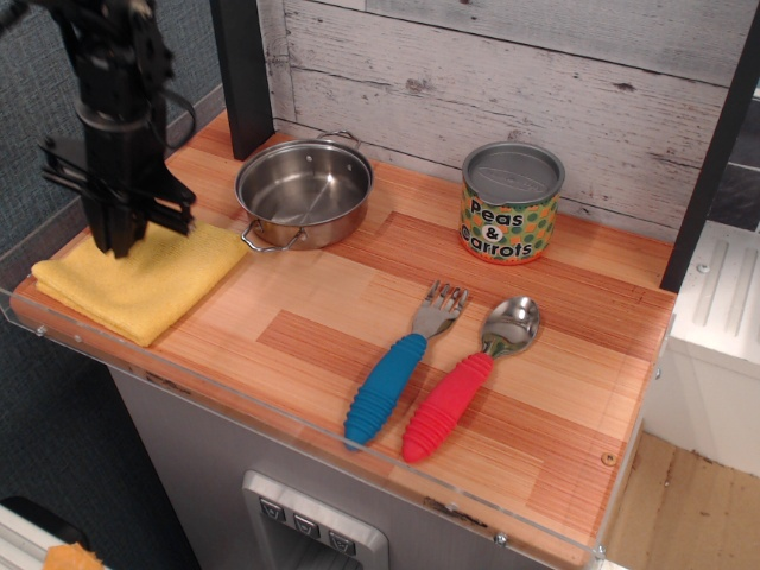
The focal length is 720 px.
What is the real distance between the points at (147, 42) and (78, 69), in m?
0.043
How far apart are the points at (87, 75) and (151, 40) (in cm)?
4.1
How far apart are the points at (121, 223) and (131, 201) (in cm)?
1.7
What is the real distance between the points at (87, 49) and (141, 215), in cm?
10.9
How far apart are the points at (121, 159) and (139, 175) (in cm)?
2.3
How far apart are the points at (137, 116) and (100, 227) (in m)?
0.090
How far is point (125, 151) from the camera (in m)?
0.419
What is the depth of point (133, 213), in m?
0.447
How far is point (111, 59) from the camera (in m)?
0.386
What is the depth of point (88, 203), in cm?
45.3
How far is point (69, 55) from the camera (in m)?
0.387
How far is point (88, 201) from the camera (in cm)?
45.1
